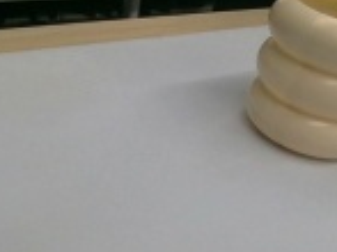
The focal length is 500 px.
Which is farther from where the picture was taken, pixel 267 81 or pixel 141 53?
pixel 141 53

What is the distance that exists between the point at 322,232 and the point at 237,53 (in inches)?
10.11

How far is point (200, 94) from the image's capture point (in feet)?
1.36

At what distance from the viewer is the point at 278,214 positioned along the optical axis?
0.30 meters

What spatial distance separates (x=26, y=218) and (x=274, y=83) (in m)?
0.19

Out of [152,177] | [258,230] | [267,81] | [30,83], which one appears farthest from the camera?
[30,83]

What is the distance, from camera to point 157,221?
0.28m

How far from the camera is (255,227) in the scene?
0.29 metres

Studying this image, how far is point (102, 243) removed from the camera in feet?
0.84

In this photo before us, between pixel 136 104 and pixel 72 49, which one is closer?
pixel 136 104

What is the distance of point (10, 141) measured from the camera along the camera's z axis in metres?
0.32

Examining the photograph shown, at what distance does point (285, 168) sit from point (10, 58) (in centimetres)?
23.7

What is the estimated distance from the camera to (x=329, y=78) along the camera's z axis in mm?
325

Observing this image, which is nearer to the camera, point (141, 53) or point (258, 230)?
point (258, 230)

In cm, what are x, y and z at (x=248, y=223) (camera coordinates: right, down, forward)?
(4.7, 5.7, 28.8)

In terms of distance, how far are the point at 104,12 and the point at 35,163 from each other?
6.225ft

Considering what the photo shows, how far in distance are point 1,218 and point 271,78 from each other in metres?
0.20

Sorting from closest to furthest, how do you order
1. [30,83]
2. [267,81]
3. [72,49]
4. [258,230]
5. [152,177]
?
[258,230]
[152,177]
[267,81]
[30,83]
[72,49]

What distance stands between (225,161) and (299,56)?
3.35 inches

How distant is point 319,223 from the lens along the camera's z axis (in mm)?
298

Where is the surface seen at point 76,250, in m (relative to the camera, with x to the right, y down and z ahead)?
(-0.046, 0.063, 0.249)

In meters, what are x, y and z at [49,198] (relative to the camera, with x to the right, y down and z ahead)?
(-0.066, 0.041, 0.279)

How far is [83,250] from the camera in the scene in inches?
9.83
